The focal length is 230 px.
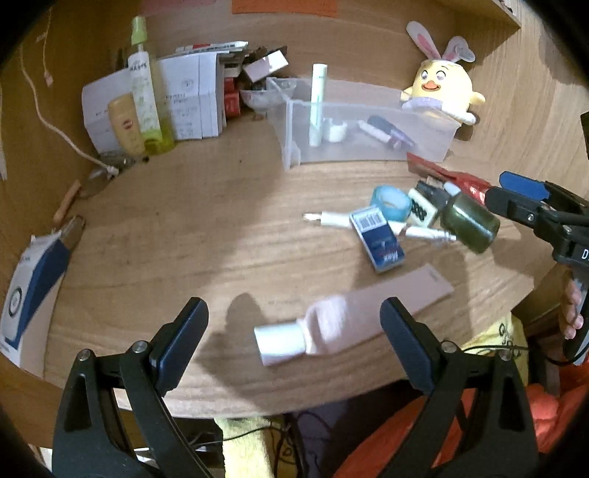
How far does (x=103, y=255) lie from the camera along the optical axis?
15.5 cm

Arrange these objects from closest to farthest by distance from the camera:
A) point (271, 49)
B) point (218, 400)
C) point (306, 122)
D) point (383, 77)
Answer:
point (218, 400) → point (306, 122) → point (271, 49) → point (383, 77)

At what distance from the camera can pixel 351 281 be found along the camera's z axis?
152 mm

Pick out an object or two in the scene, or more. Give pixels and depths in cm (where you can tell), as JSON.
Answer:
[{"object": "green bottle", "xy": [469, 220], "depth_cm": 15.7}, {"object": "clear plastic bin", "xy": [290, 154]}, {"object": "blue tape ring", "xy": [392, 200]}, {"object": "blue box", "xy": [381, 241], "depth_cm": 16.0}, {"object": "white cap", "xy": [280, 343], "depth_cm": 10.6}]

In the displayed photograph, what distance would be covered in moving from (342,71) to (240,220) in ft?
1.413

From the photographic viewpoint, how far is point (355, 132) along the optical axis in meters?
0.229

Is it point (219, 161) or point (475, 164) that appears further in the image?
point (475, 164)

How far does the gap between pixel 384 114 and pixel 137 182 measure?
307mm

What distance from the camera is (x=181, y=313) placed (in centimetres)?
8.8

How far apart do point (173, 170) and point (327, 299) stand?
9.30 inches

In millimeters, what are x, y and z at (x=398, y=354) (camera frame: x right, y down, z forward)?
(46, 52, 83)

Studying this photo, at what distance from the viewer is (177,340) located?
7.2 cm

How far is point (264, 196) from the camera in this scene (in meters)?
0.210

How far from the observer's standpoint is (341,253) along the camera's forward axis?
169 mm

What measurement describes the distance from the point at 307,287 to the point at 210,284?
6.7 cm

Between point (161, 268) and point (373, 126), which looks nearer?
point (161, 268)

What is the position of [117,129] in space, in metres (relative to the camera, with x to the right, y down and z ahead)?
(-0.255, -0.156, 0.223)

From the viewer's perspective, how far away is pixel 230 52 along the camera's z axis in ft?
0.751
